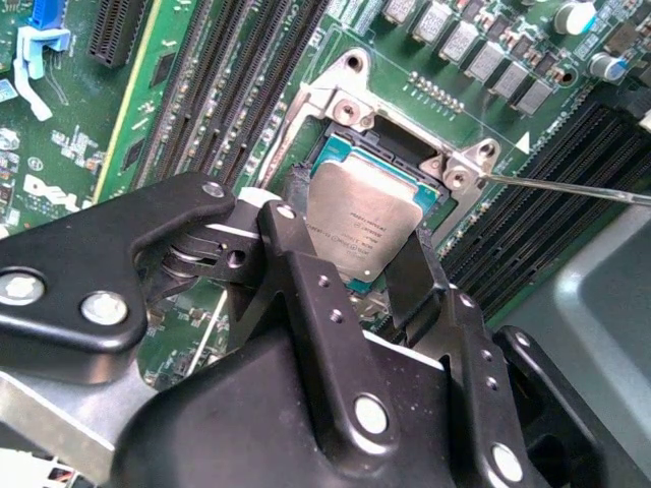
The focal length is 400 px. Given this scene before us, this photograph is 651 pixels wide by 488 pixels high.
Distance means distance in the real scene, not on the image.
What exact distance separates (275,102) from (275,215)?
0.155 ft

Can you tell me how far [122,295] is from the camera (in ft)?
0.208

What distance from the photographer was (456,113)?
0.135 metres

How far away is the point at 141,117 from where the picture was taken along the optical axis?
11.8cm

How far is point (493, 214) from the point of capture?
0.507 feet

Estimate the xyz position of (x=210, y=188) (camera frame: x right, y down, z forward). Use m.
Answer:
(-0.030, -0.014, 0.104)

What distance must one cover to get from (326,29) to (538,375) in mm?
115

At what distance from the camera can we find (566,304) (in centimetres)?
16.4

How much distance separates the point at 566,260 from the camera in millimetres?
169

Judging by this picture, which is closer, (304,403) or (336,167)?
(304,403)

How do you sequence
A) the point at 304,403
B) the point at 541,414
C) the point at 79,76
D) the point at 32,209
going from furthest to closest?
the point at 32,209
the point at 79,76
the point at 541,414
the point at 304,403

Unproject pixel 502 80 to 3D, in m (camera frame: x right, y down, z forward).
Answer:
(0.055, -0.050, 0.124)

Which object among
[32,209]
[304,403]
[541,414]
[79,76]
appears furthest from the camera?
[32,209]

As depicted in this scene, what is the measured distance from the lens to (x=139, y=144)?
0.428ft

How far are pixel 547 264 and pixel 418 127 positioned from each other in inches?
3.34

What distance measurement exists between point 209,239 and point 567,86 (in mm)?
123

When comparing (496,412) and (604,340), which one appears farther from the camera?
(604,340)

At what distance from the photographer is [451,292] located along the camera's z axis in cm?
12.1

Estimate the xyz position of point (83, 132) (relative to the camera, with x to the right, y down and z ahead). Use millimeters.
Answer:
(-84, -38, 139)

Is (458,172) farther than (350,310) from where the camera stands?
Yes

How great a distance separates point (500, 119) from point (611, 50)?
0.119ft

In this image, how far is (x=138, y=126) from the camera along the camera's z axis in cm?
12.0
